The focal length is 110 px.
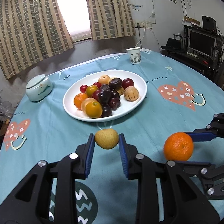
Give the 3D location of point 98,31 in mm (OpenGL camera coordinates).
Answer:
(-116, 759, -777)

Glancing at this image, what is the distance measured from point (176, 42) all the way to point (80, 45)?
109.6 centimetres

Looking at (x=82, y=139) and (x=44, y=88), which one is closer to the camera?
(x=82, y=139)

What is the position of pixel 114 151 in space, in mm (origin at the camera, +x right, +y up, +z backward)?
(6, -77, -197)

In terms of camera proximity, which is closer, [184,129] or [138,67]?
[184,129]

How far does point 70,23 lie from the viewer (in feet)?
2.34

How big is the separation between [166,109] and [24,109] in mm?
524

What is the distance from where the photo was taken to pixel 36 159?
187mm

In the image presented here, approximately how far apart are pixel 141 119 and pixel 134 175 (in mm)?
183

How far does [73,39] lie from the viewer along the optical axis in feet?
2.73

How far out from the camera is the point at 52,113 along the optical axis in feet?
0.99

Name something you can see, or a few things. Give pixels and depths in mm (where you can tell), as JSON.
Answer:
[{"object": "small yellow-brown pear", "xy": [106, 138], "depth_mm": 113}, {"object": "pale green lidded ceramic jar", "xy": [38, 88], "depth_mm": 348}, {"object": "white oval plate", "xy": [126, 107]}, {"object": "paper cup", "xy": [134, 55], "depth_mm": 465}, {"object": "monitor", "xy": [201, 43]}, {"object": "blue printed cloth", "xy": [54, 129], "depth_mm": 253}]

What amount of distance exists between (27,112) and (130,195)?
1.459ft

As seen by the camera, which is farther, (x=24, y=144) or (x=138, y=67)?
(x=138, y=67)

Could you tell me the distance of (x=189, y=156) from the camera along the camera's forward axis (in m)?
0.10

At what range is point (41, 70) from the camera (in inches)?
35.36

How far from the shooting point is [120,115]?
0.755 ft

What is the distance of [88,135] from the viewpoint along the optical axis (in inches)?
9.06
